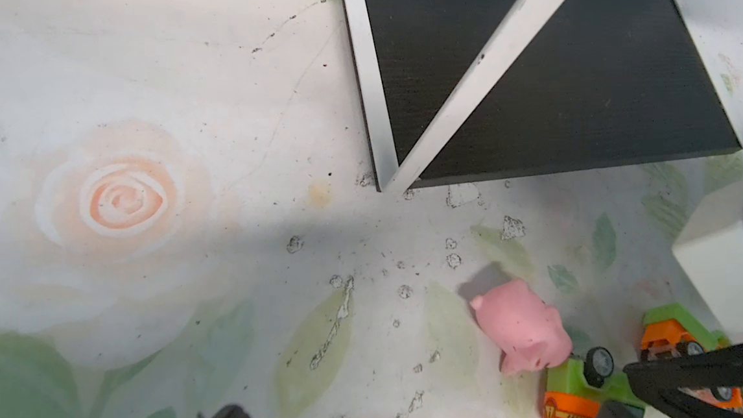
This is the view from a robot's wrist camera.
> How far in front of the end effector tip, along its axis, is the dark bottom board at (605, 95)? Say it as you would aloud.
Two hundred seventeen millimetres.
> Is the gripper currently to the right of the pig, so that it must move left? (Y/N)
N.
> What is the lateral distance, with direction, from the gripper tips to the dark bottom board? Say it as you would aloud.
Right by one hundred twenty-four millimetres.
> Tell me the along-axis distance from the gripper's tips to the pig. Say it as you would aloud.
Ninety-three millimetres.
